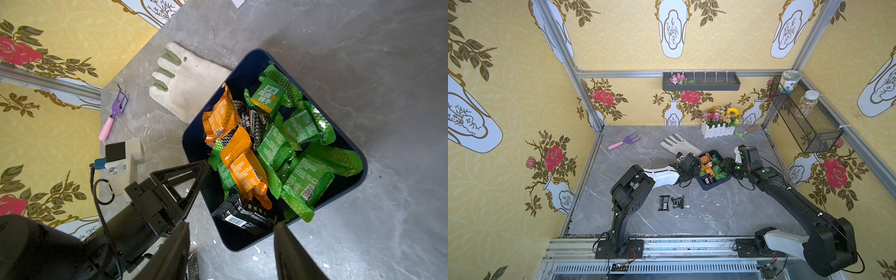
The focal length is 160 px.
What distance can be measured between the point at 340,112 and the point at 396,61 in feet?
0.233

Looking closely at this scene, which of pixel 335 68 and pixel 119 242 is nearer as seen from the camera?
pixel 119 242

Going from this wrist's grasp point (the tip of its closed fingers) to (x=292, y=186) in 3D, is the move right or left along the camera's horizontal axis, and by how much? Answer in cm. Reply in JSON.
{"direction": "right", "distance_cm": 7.0}

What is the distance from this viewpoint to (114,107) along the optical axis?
0.572m

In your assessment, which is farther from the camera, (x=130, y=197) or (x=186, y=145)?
(x=186, y=145)

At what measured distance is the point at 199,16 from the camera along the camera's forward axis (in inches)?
14.52

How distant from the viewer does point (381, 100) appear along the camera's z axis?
0.177 metres

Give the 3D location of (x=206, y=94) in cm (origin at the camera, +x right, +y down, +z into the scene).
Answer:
(-4.3, -8.8, 32.2)

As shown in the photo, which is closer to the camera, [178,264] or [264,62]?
[178,264]

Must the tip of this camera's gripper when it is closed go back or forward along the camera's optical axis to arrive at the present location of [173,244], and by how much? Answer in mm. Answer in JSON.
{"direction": "back", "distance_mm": 22}

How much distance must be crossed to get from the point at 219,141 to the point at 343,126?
0.539 feet

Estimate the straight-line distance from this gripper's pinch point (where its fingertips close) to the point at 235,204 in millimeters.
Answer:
109

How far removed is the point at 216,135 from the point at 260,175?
80 mm

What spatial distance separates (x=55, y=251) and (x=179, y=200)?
113mm

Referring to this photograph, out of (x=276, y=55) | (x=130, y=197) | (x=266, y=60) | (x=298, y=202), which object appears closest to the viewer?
(x=298, y=202)

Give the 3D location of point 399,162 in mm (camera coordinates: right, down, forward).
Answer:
(180, 21, 165)

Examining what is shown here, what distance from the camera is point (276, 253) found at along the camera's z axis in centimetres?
9.2

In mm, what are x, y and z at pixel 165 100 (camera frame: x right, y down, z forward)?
(-160, -97, 405)

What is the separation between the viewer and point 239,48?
0.295m

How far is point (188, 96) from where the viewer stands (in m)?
0.350

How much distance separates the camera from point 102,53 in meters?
0.535

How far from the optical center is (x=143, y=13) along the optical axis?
43.8 centimetres

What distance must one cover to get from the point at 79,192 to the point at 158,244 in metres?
0.785

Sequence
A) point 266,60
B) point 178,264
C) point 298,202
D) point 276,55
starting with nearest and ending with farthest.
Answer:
point 178,264 → point 298,202 → point 266,60 → point 276,55

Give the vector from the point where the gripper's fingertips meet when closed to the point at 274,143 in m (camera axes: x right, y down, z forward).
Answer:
(0.056, -0.047, 0.095)

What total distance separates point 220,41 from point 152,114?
0.854ft

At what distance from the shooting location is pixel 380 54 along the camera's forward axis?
0.595ft
